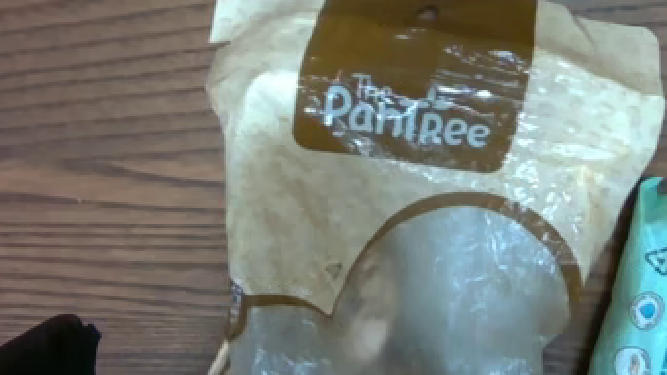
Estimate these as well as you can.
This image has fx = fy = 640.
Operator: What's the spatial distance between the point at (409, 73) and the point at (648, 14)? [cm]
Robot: 9.1
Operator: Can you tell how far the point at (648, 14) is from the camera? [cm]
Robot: 20.5
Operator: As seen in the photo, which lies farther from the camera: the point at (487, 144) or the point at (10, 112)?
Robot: point at (10, 112)
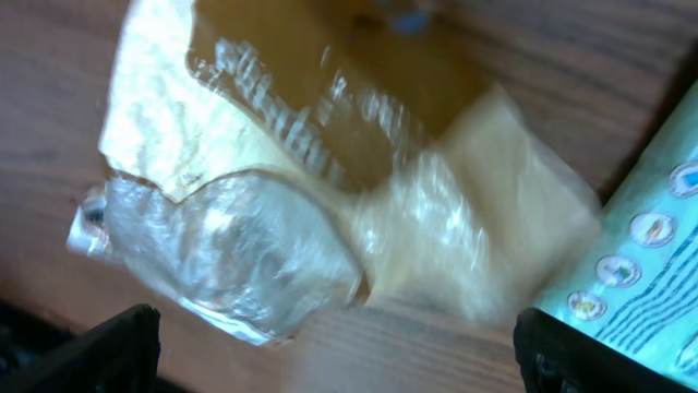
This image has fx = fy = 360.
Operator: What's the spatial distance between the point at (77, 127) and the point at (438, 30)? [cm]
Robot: 21.3
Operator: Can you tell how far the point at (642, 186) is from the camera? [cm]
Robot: 11.8
